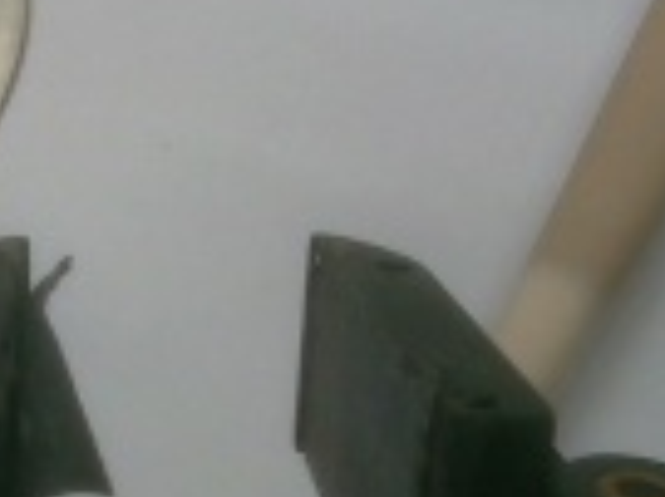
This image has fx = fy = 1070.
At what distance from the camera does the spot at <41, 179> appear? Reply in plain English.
That's 9.6in.
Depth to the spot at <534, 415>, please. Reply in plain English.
Estimated at 3.1in.
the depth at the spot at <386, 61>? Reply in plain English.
9.6in from the camera.
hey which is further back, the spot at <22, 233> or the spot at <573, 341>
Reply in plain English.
It's the spot at <22, 233>.
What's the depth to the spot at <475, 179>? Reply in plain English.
It's about 9.0in away.
